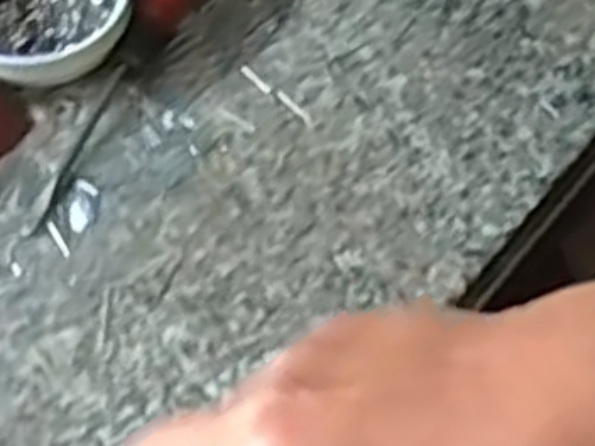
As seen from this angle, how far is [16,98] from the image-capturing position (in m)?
0.450

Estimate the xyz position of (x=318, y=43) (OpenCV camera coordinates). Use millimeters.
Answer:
(8, -71, 467)

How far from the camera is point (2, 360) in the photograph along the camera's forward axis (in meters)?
0.400

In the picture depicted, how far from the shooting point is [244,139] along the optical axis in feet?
1.455

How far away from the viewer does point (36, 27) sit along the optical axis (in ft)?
1.486

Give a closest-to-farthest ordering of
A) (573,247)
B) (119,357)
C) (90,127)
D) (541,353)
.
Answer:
(541,353) < (119,357) < (90,127) < (573,247)

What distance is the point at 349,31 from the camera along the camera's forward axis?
47.1 centimetres

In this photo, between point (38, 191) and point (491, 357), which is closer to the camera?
point (491, 357)

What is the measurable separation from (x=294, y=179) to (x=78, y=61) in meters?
0.095

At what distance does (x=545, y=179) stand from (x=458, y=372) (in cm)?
17.1

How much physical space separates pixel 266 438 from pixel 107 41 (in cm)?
22.2

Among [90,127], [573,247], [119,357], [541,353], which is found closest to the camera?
[541,353]

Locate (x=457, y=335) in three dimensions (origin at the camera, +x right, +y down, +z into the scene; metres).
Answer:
(0.038, 0.027, 0.286)

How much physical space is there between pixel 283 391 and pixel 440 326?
0.042m

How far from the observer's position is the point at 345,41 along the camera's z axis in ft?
1.536

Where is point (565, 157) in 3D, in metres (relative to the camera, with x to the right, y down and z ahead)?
(0.098, -0.024, 0.436)

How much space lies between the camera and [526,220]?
16.76 inches

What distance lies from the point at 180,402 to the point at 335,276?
69 mm

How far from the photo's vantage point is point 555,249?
3.160ft

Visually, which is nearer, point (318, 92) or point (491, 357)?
point (491, 357)

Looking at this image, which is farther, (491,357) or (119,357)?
(119,357)

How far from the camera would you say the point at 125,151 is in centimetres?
44.0

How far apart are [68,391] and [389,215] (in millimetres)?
126
